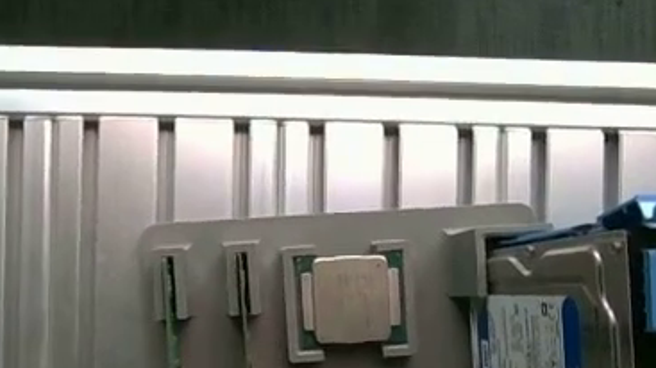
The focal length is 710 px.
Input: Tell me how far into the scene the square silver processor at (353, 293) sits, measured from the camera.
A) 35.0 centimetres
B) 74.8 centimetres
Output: A
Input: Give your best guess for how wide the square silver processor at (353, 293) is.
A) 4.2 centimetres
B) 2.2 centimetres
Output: A
